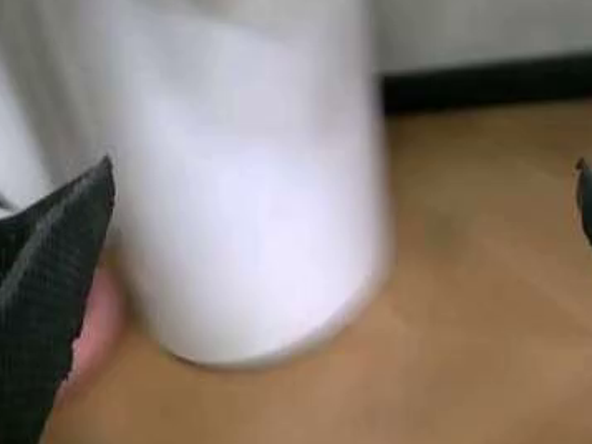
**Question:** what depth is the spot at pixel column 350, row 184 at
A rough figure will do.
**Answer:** 39 cm

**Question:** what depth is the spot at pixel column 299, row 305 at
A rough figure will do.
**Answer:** 40 cm

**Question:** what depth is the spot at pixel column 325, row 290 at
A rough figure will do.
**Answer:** 40 cm

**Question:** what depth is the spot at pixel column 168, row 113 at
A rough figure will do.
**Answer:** 34 cm

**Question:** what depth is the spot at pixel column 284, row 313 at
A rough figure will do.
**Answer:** 40 cm

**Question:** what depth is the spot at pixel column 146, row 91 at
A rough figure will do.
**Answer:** 33 cm

